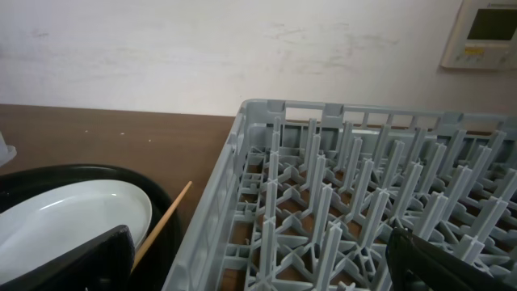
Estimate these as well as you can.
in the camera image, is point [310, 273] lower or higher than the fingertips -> Point [310, 273] is lower in the camera image.
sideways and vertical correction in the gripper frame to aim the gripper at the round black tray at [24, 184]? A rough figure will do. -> Move 33 cm to the left and 14 cm down.
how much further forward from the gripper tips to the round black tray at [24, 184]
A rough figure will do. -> 24 cm.
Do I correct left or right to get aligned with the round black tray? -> I'm going with left.
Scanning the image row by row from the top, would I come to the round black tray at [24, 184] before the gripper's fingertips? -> Yes.
